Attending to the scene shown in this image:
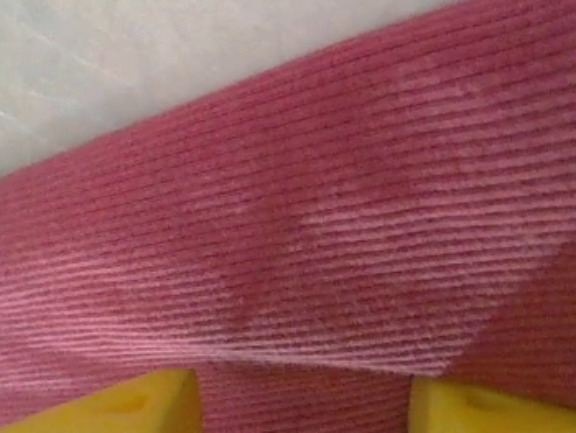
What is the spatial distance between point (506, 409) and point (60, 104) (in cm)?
8.3

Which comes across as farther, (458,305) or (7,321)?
(7,321)

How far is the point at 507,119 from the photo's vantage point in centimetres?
7.2

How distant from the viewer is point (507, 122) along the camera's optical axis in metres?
0.072

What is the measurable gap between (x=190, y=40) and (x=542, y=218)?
0.175ft

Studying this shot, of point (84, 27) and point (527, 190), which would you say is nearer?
point (527, 190)

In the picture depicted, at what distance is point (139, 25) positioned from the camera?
0.312ft

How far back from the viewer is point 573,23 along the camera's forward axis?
67 millimetres

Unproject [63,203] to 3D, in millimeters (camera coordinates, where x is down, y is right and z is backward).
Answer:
(-2, -37, -108)

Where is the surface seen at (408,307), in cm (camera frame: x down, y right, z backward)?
(1.2, 1.6, -8.7)

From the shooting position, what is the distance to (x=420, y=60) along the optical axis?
0.076 metres

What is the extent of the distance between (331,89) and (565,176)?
0.099 feet

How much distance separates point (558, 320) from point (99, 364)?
0.076 m

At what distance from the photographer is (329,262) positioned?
0.290ft

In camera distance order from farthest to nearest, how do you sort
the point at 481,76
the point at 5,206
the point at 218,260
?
the point at 5,206
the point at 218,260
the point at 481,76

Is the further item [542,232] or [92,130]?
[92,130]

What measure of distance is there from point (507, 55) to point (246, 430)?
71mm

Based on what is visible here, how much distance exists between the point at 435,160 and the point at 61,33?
0.064 meters

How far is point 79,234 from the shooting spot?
0.348 feet

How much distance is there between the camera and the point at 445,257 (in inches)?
3.21

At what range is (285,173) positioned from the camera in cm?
8.8

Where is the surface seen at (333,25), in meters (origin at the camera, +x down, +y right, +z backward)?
(-0.024, 0.006, -0.081)

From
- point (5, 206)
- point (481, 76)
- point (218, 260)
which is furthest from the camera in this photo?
point (5, 206)
